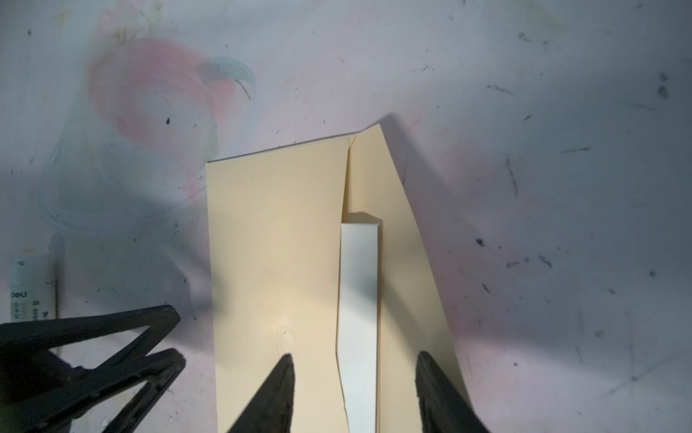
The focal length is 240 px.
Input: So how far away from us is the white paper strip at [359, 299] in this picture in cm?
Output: 13.0 cm.
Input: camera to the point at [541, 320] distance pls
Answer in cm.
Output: 10.7 cm.
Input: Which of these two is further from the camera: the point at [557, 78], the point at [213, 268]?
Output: The point at [213, 268].
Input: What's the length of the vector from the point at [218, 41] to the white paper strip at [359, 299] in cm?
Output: 18.4 cm.
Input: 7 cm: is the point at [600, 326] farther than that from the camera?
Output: Yes.
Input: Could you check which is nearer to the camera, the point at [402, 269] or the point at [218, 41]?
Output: The point at [402, 269].
